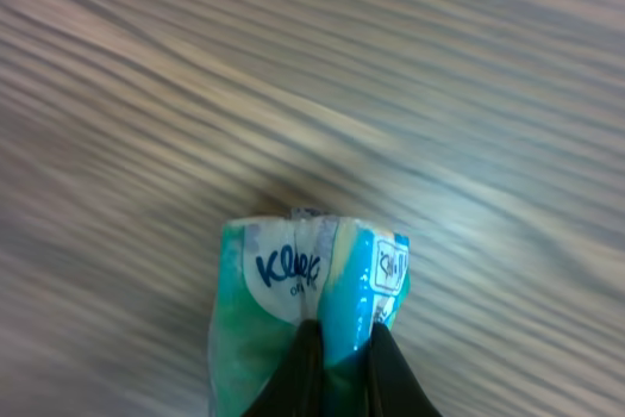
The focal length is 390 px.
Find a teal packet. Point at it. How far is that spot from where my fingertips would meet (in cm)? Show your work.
Where the fingertips would meet: at (349, 342), depth: about 9.5 cm
Teal packet: at (314, 266), depth: about 8.7 cm
Forward = object depth - fingertip depth = 8.7 - 9.5 = -0.8 cm
Right of the fingertips: about -0.8 cm
Down from the fingertips: about -2.0 cm
Distance = sqrt(forward^2 + right^2 + down^2) = sqrt((-0.8)^2 + (-0.8)^2 + (-2.0)^2) = 2.3 cm
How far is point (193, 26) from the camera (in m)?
0.124
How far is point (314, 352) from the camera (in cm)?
7.6
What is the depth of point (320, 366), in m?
0.076
